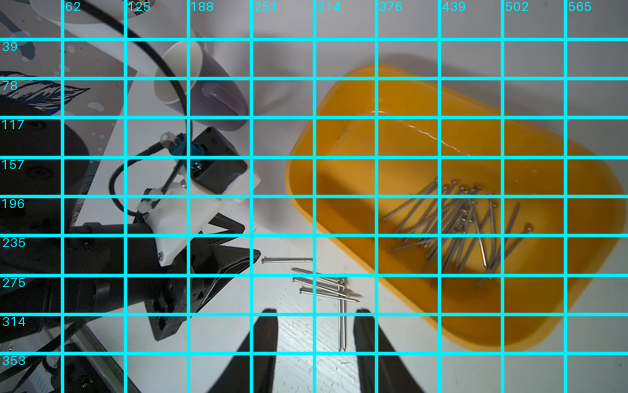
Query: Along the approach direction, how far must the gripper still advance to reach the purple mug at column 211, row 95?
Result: about 8.8 in
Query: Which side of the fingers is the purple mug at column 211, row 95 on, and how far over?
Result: left: 5.0 in
